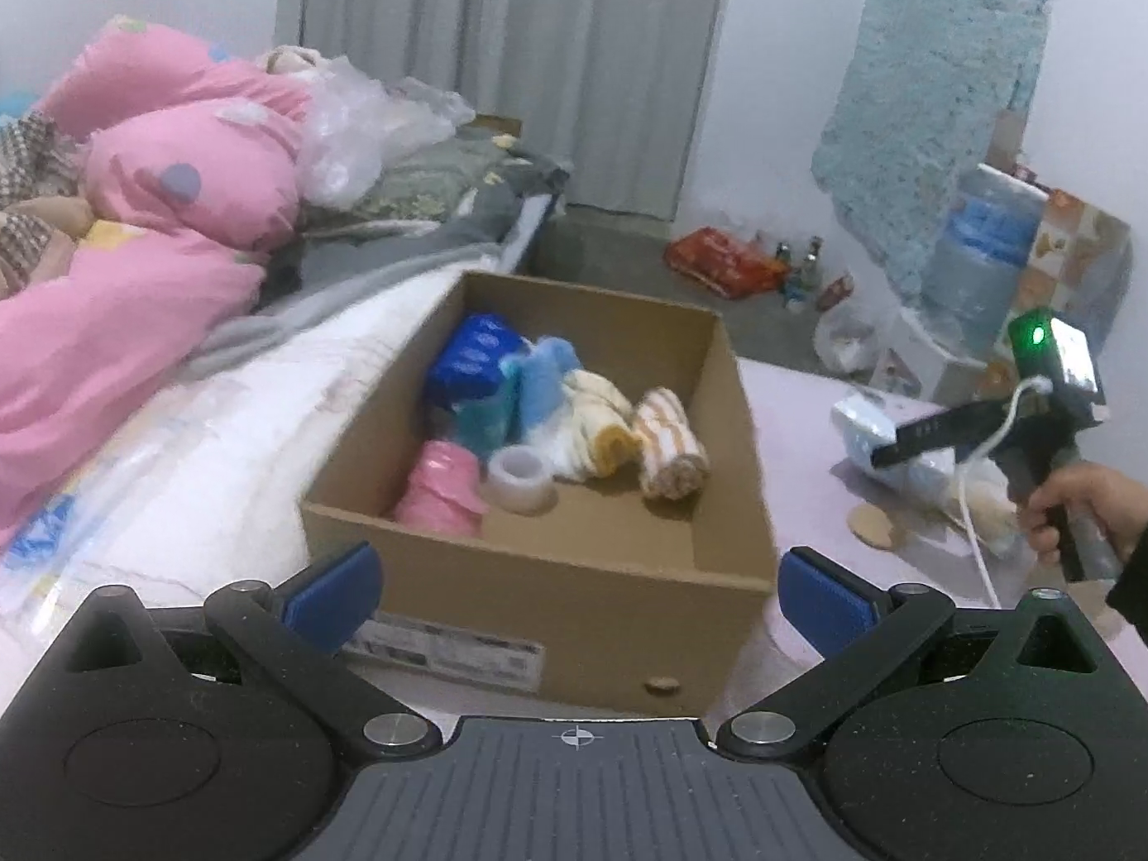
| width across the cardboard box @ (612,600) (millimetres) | 219 |
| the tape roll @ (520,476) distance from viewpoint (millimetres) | 437 |
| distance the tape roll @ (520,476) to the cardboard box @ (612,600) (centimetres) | 19.7 |
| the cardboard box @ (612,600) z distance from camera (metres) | 0.251 |
